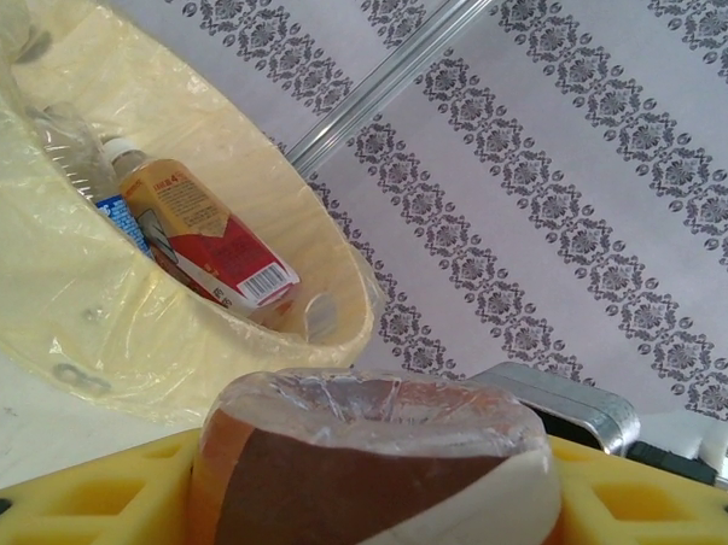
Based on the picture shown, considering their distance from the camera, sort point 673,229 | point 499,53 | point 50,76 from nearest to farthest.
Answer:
point 50,76 → point 673,229 → point 499,53

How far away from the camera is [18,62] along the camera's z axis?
284mm

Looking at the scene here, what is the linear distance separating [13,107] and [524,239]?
0.58 m

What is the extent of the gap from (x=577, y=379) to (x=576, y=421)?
554 millimetres

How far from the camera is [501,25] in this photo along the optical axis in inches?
25.83

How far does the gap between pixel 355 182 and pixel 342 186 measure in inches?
0.88

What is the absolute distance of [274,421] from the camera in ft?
0.22

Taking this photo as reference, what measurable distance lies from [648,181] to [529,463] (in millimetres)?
636

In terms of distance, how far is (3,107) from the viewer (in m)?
0.15

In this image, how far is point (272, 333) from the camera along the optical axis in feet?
0.67

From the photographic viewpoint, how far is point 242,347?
0.19 m

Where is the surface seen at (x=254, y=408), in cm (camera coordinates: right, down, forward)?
(-1.7, 2.1, 7.2)

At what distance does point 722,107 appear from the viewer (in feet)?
1.84

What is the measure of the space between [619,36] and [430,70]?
24.5cm

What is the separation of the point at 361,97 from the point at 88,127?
0.44 meters

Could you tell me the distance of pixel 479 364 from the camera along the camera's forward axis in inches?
25.81

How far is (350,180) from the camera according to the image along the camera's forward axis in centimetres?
73.2

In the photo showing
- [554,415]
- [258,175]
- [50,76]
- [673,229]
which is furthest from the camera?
[673,229]

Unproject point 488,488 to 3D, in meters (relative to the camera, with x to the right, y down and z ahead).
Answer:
(0.016, 0.028, 0.060)

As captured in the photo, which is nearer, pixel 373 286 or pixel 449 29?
pixel 373 286

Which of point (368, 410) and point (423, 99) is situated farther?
point (423, 99)

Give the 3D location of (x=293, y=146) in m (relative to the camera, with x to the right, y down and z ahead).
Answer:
(-0.108, -0.194, 0.732)

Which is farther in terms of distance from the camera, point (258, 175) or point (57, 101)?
point (258, 175)
